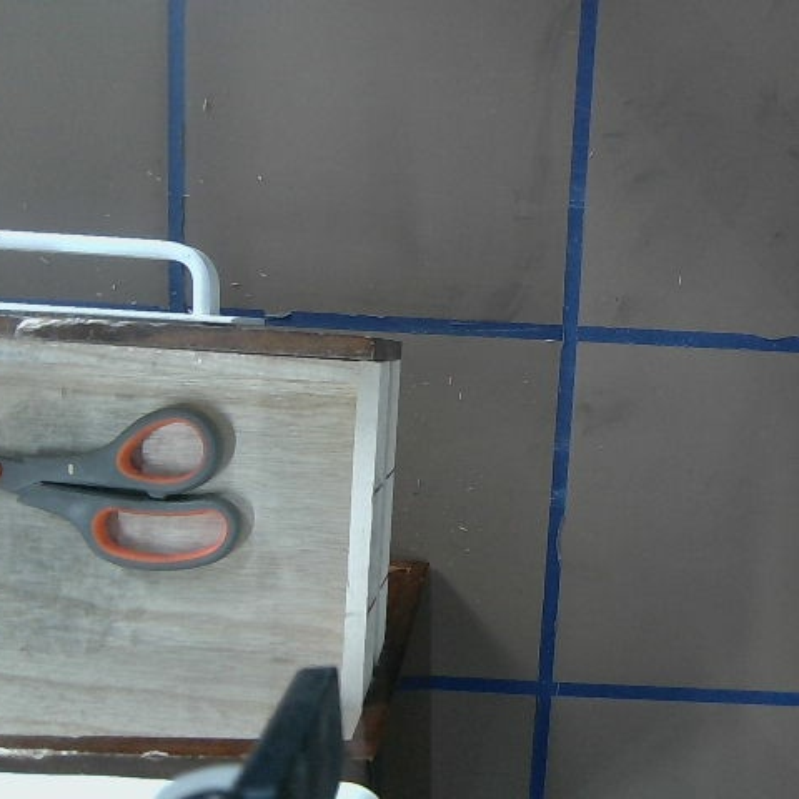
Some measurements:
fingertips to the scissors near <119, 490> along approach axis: 20 centimeters
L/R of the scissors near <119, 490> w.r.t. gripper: left
